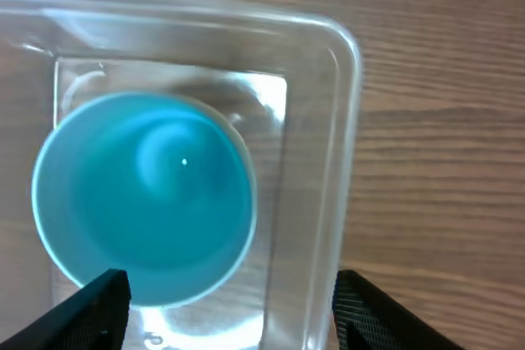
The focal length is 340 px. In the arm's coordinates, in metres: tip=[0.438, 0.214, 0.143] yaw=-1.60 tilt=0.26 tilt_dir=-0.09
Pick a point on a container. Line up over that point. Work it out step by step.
Container: pixel (15, 50)
Spot straight below the gripper: (223, 179)
Offset right in the image ≈ -0.142 m
Offset up in the image ≈ 0.087 m
Image right, in the arm's axes = (cos(yaw), sin(yaw)) = (cos(-1.60), sin(-1.60)) = (-0.029, -1.000)
Image up, in the arm's axes = (-sin(yaw), cos(yaw)) = (1.000, -0.029)
Move = offset right × image right + offset up × image up = -0.142 × (-0.029, -1.000) + 0.087 × (1.000, -0.029) = (0.091, 0.139) m
Target = tip + move = (0.438, 0.214) + (0.091, 0.139) = (0.529, 0.353) m
Distance to move = √(0.091² + 0.139²) = 0.166 m
Lined up to begin with (within 0.02 m)? 0.166 ≥ 0.02, so no
